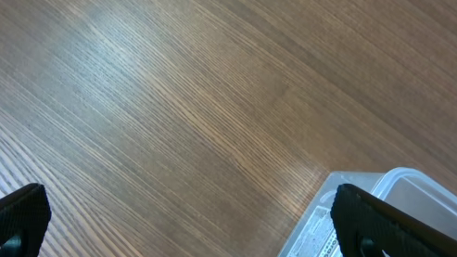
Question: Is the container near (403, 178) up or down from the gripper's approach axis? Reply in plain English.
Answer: To aim directly at the container near (403, 178), the end effector must shift, in its own frame, down.

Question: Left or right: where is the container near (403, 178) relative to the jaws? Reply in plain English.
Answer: The container near (403, 178) lies to the gripper's right.

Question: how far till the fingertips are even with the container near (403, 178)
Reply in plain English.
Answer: Moving straight along its axis, the tool tip reaches the level of the container near (403, 178) after 10.7 cm.

